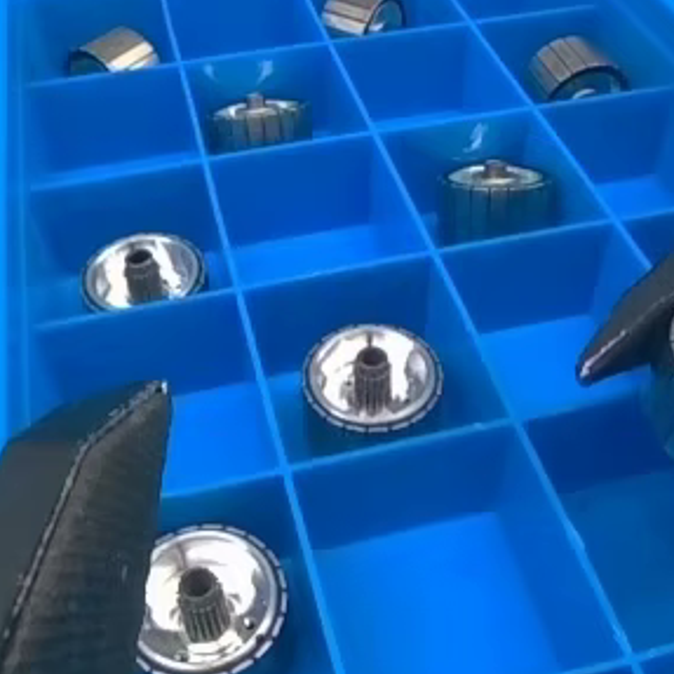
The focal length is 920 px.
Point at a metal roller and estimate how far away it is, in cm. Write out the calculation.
Location: (496, 196)
Edge pixels: (440, 208), (553, 187)
Span in the image = √((553 − 440)² + (208 − 187)²) = 115 px
Actual span ≈ 3.3 cm
Distance = focal length × actual span ÷ span in the image = 920 × 3.3 ÷ 115 = 26.4 cm
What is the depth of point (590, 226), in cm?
24.5
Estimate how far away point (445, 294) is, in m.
0.232
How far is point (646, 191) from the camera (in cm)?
30.1
